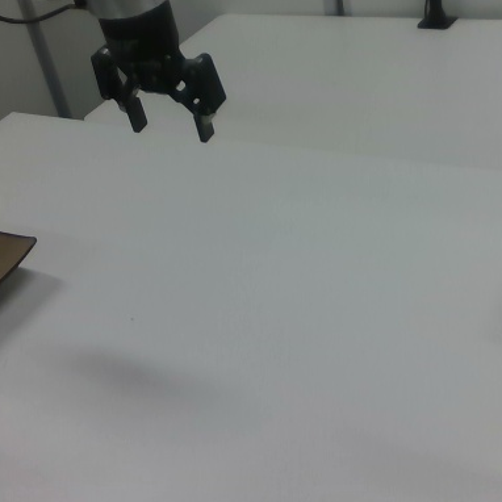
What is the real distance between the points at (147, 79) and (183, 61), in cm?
5.0
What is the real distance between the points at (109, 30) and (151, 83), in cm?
8.2
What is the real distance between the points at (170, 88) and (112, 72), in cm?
9.0
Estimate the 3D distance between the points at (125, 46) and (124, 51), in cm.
0.7
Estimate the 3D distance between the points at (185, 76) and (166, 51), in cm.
5.3
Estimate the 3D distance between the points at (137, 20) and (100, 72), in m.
0.11
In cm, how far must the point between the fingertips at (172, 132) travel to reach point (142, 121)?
4.4
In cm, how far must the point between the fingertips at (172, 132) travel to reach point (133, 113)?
5.0
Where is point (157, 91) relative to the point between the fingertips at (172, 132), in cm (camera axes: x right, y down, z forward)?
-1.1, -4.1, -5.0
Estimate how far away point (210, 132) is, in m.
0.88
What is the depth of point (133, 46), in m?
0.80
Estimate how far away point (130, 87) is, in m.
0.87
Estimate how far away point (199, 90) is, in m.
0.83
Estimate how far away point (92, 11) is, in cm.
78.6
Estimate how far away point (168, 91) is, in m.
0.85
